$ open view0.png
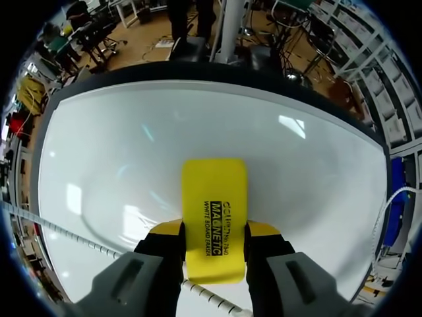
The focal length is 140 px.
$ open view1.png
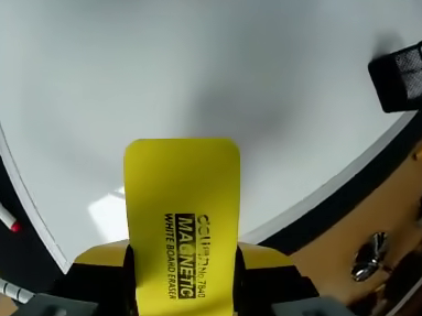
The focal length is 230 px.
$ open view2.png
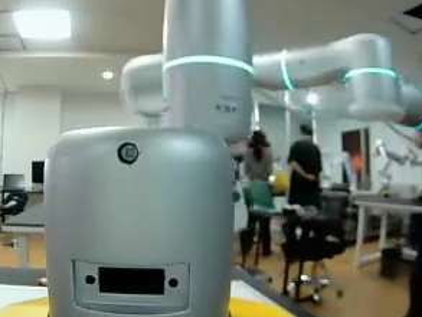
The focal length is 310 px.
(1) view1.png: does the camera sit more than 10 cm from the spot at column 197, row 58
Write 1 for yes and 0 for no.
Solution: 1
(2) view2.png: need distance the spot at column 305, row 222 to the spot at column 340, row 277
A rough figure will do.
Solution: 109 cm.
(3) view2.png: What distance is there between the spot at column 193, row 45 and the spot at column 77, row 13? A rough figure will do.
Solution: 304 cm.
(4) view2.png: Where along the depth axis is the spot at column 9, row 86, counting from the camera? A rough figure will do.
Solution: 410 cm.
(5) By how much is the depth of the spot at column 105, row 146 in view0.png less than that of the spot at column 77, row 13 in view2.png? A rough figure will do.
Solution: 253 cm.
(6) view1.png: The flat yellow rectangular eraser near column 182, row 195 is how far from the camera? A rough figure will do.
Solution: 9 cm.
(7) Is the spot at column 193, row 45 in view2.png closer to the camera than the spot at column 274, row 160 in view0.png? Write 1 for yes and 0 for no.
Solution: 0
